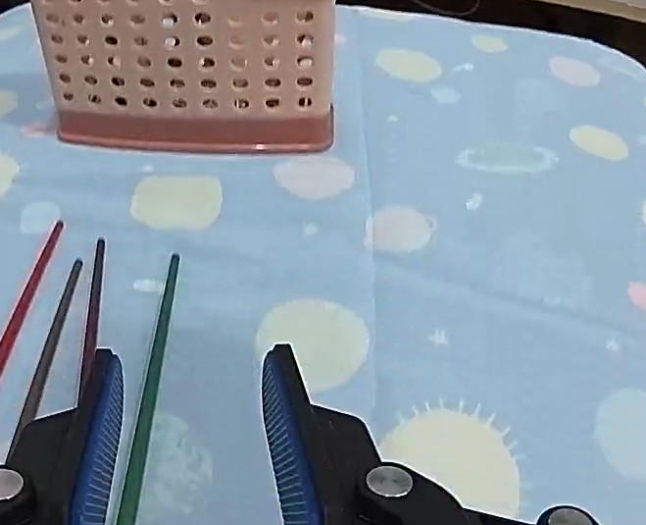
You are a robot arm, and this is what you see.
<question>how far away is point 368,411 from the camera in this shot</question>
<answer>Estimated at 25 centimetres.</answer>
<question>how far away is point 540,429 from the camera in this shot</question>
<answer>Roughly 25 centimetres from the viewpoint.</answer>
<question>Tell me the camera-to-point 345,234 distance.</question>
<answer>About 32 centimetres from the camera.</answer>
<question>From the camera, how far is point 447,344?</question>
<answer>I'd say 28 centimetres.</answer>
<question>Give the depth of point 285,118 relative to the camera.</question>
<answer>Its depth is about 36 centimetres.</answer>
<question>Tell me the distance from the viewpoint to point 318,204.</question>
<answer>I'd say 34 centimetres.</answer>
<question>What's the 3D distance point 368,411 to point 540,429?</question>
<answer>roughly 8 centimetres</answer>
